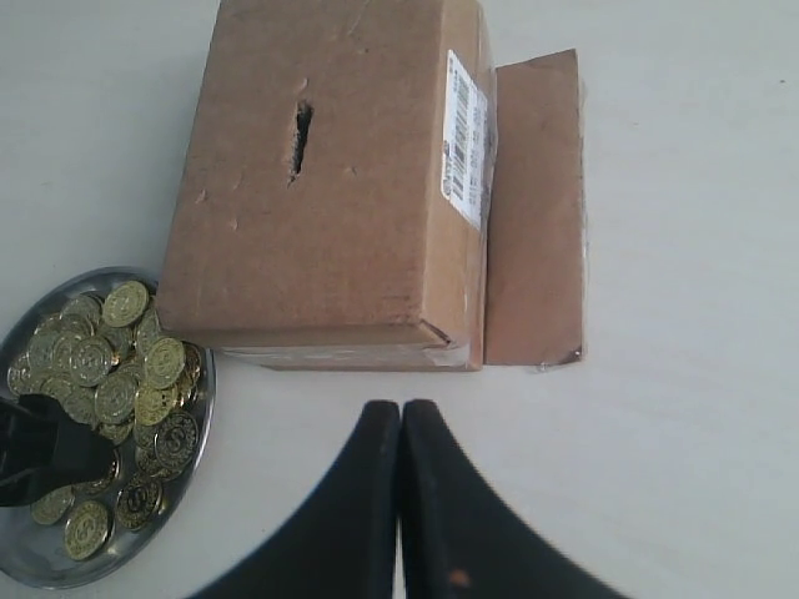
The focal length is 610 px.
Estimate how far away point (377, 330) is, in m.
0.247
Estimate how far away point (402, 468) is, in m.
0.098
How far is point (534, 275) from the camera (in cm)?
33.3
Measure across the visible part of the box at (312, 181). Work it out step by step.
Actual size ≈ 15.3 cm
Endpoints: (182, 179), (490, 186)
Size in pixels = sqrt((490 - 182)^2 + (186 - 179)^2) = 308 px
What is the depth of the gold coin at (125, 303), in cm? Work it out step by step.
Actual size ≈ 3.4 cm
Endpoints: (107, 322), (143, 286)
Size in pixels = sqrt((143 - 107)^2 + (322 - 286)^2) = 51 px
Distance = focal length * actual size / size in pixels = 610 * 3.4 / 51 = 40.7 cm
